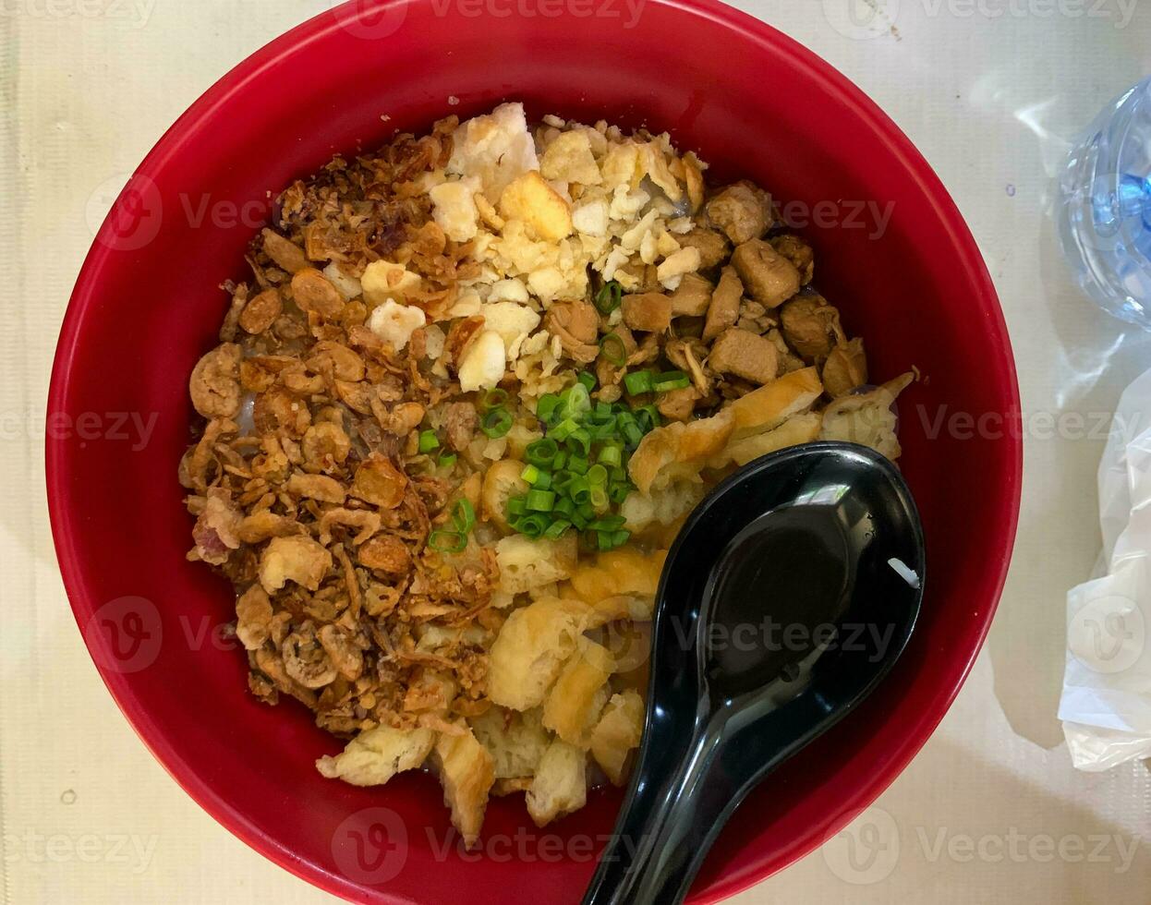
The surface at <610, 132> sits 24.4 centimeters from the camera.
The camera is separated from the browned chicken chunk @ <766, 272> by 23.4 centimeters.
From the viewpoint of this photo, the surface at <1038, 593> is 25.7 centimeters away.
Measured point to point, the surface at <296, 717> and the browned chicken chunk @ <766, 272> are 13.4 centimeters apart.
